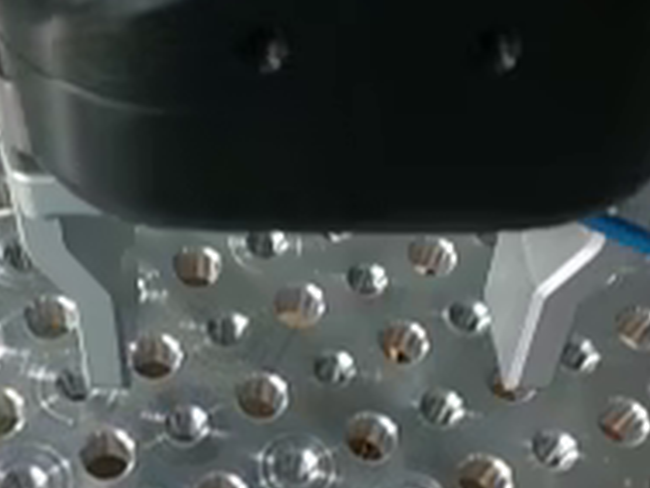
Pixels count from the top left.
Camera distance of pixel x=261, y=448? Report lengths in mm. 175 millimetres
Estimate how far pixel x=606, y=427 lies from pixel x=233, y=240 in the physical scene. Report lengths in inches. 2.9 inches
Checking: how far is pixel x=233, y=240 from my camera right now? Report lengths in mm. 196 millimetres
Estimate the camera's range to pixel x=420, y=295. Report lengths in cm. 19.6 centimetres
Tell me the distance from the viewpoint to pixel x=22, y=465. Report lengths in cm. 16.7 centimetres
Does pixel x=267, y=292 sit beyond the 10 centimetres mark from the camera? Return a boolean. True
